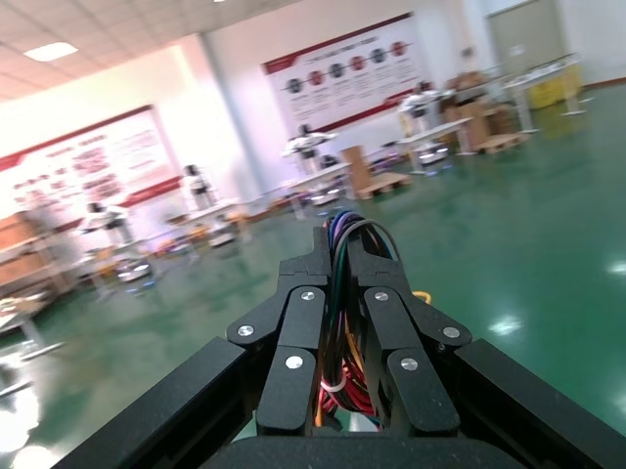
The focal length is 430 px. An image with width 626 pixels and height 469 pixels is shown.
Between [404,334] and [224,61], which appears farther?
[224,61]

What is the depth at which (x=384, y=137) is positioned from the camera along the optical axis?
780.0 centimetres

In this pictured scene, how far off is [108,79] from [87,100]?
50.7 centimetres

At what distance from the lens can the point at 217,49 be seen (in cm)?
737.7

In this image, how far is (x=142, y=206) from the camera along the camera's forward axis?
7.645 meters

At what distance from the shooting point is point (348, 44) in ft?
24.421

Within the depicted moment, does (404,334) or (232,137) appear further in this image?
(232,137)

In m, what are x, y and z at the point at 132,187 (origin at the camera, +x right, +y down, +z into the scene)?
(-3.271, -0.858, 7.713)

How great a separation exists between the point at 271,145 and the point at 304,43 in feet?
6.048

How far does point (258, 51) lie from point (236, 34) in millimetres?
461

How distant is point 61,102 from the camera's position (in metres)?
7.325

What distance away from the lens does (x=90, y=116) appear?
7412mm

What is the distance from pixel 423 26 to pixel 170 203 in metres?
5.461

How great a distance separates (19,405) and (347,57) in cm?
681.5

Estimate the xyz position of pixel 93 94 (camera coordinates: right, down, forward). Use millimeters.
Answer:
(-3800, -2429, 7354)

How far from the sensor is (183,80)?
24.459 ft

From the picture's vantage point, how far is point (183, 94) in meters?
7.505

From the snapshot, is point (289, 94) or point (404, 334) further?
point (289, 94)

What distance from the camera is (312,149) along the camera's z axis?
742.9 centimetres

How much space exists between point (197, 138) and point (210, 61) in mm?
1349

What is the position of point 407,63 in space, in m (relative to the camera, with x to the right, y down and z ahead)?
(1.681, -3.040, 7.591)
